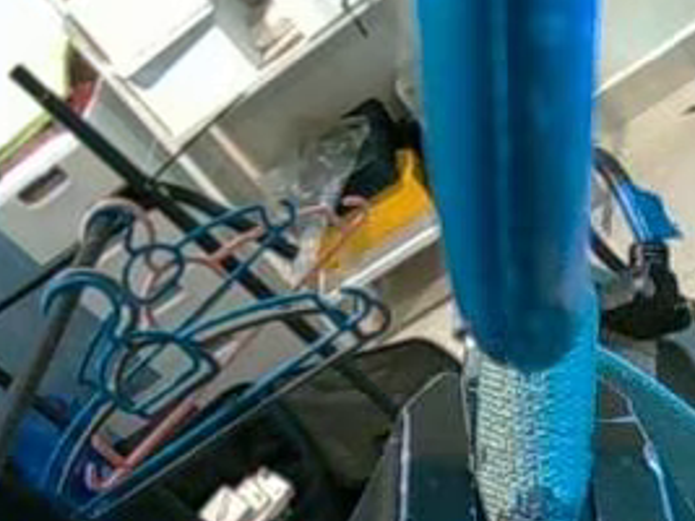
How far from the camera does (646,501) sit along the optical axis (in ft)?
0.257

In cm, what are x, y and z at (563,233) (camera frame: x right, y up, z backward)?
(1.3, 0.2, -6.1)

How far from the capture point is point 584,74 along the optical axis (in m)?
0.057

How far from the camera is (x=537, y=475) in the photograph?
0.075 metres

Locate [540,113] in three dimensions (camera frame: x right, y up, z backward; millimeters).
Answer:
(10, 8, -57)

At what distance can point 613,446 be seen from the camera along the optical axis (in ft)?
0.274

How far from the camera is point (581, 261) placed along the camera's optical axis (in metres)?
0.063

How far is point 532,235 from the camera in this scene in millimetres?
61

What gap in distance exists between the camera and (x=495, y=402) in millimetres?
75

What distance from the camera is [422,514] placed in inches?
3.06

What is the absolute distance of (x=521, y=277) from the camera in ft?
0.203
